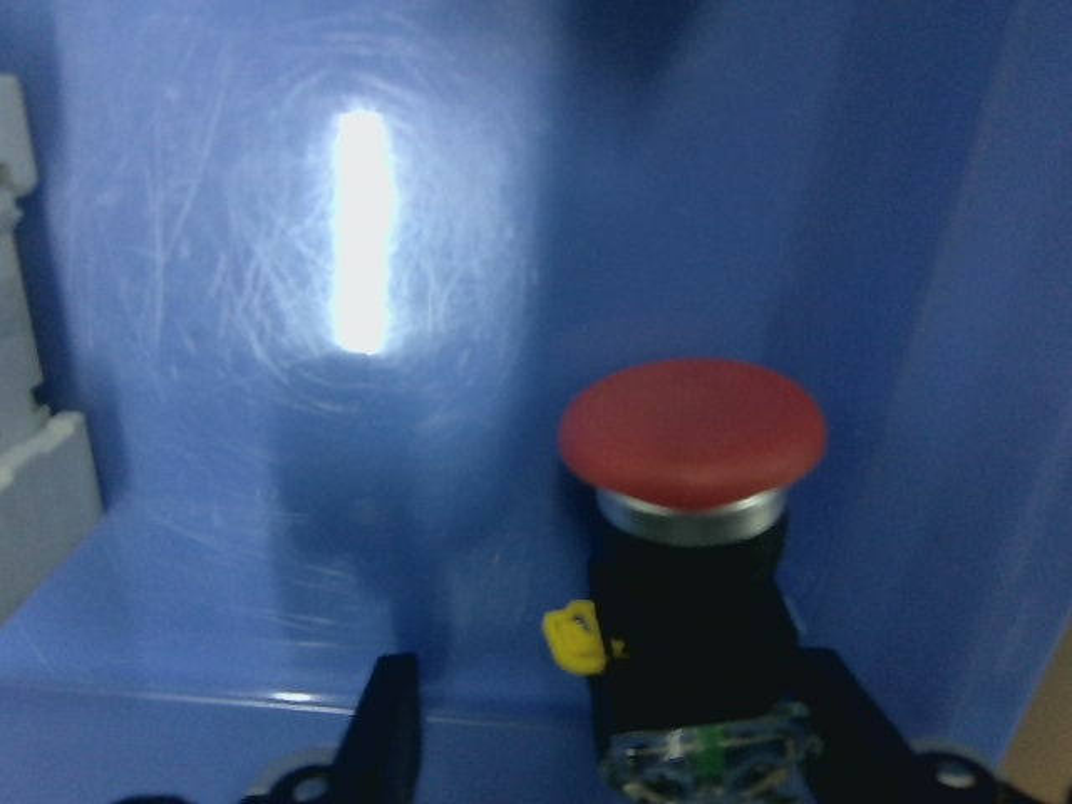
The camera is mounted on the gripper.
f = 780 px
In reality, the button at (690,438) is 4.0 cm wide.
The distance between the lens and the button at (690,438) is 11.3 cm.
